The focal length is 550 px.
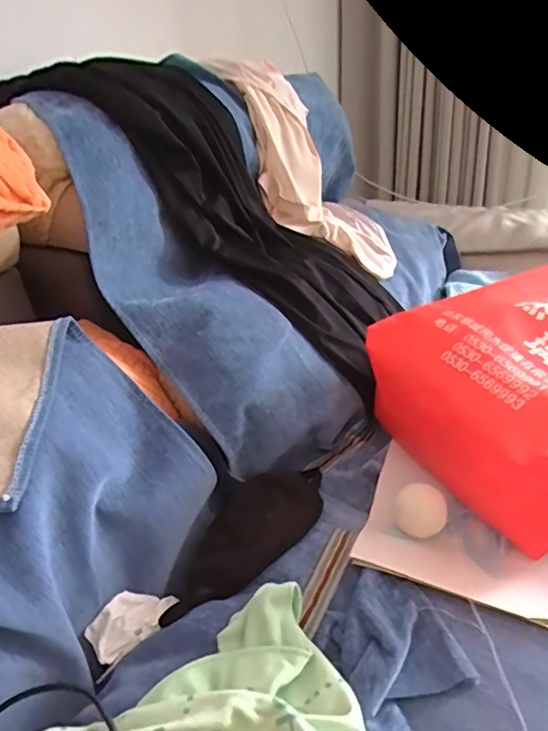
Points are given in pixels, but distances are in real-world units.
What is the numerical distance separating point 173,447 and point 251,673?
10.05 inches

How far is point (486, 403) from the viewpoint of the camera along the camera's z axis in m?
0.564

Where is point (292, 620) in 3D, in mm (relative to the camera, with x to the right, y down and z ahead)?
(16, 224, 485)

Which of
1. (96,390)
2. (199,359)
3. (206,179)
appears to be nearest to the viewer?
(96,390)

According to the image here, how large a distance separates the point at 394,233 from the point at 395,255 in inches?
3.48

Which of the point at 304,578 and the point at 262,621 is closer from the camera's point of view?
the point at 262,621

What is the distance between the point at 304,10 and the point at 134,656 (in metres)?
1.642

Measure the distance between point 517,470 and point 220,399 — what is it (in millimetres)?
336

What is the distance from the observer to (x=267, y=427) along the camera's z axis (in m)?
0.680

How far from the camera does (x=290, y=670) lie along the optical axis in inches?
17.52

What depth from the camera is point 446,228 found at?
131.5 cm

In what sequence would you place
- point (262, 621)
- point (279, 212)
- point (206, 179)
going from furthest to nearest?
point (279, 212), point (206, 179), point (262, 621)

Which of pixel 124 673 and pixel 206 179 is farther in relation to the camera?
pixel 206 179

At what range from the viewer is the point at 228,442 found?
66.7cm

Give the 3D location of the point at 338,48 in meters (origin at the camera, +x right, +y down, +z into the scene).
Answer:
(0.210, -1.035, 1.803)

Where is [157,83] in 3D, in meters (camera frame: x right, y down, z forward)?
(-0.176, -0.428, 0.836)

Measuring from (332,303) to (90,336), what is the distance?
1.127ft

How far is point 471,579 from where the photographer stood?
0.527m

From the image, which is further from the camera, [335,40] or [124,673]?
[335,40]

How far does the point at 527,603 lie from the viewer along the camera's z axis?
0.499m

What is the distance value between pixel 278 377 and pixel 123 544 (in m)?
0.270

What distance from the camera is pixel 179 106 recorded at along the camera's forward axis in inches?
33.31

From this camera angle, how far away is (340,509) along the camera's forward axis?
64.2cm
